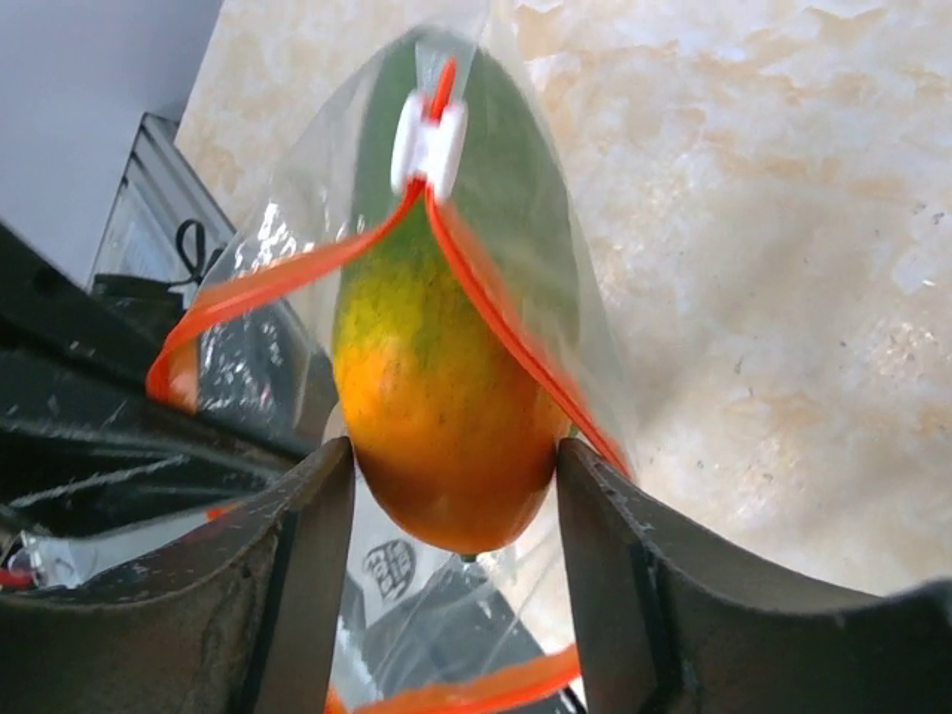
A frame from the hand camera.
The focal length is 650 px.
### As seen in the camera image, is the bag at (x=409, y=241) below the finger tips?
No

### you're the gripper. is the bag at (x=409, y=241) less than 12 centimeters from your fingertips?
Yes

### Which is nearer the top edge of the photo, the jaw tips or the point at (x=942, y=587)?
The jaw tips

